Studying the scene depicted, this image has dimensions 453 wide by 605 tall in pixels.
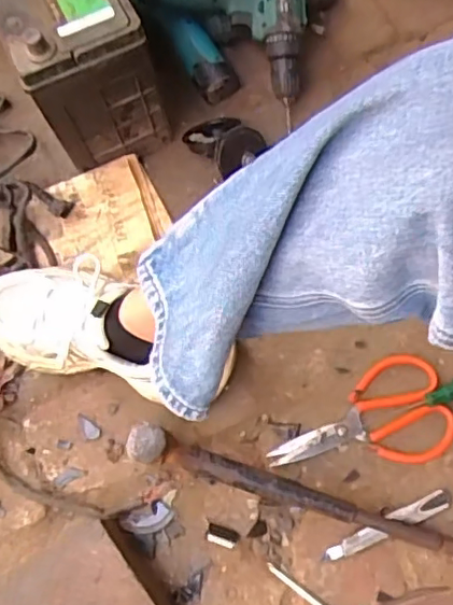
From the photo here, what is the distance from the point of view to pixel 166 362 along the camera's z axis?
45.7 cm

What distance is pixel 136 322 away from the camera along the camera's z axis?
547 millimetres

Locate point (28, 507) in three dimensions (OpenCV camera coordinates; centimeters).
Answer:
(-19.8, 20.6, 64.5)

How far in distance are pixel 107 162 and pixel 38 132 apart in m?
0.092

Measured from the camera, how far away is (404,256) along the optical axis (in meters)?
0.303

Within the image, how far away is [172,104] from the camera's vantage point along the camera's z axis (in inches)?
28.77

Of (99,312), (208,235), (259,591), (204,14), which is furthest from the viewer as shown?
(204,14)

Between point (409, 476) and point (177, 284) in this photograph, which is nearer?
point (177, 284)

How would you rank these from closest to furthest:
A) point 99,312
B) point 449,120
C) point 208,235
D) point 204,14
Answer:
point 449,120
point 208,235
point 99,312
point 204,14

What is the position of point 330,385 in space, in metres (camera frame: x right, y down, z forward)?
(0.112, 0.089, 0.662)

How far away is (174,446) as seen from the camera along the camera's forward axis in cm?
60.3

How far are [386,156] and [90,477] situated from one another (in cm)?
48.8

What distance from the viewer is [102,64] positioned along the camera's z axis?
566 millimetres

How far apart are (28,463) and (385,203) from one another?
1.658 feet

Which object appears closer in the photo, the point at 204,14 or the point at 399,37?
the point at 204,14

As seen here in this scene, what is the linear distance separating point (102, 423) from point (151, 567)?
0.493 feet

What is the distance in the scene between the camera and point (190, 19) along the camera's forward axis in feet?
2.274

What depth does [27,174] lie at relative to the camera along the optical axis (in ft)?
2.399

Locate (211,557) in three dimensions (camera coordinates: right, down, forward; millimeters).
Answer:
(-14, 252, 624)

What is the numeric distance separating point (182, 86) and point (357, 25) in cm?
23.9

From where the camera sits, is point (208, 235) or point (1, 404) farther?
point (1, 404)

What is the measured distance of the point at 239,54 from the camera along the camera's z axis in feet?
2.420

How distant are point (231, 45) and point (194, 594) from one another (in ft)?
1.979
